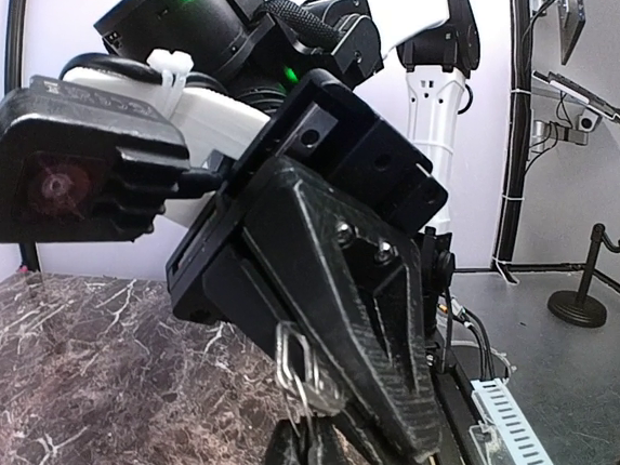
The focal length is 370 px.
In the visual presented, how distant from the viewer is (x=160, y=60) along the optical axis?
8.9 centimetres

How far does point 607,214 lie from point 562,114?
0.388m

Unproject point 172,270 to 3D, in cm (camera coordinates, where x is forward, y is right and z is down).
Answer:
(13.6, -5.3, 1.5)

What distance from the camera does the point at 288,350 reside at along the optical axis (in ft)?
0.283

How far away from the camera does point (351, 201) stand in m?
0.119

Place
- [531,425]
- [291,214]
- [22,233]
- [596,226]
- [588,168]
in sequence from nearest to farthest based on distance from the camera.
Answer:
1. [22,233]
2. [291,214]
3. [531,425]
4. [596,226]
5. [588,168]

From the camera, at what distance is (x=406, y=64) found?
1.289ft

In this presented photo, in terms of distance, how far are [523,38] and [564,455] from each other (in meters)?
0.654

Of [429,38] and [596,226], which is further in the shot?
[596,226]

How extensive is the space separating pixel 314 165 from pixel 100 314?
1.657 feet

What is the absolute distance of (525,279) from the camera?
2.117ft

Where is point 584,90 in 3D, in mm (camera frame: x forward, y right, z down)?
(481, 470, -242)

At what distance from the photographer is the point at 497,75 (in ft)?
1.925

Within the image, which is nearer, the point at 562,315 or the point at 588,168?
the point at 562,315

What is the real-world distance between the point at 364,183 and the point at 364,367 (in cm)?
6.3

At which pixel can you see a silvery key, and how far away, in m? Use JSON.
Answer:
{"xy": [304, 372], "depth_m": 0.085}

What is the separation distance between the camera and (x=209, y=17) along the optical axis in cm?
13.7

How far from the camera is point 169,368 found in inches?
15.31
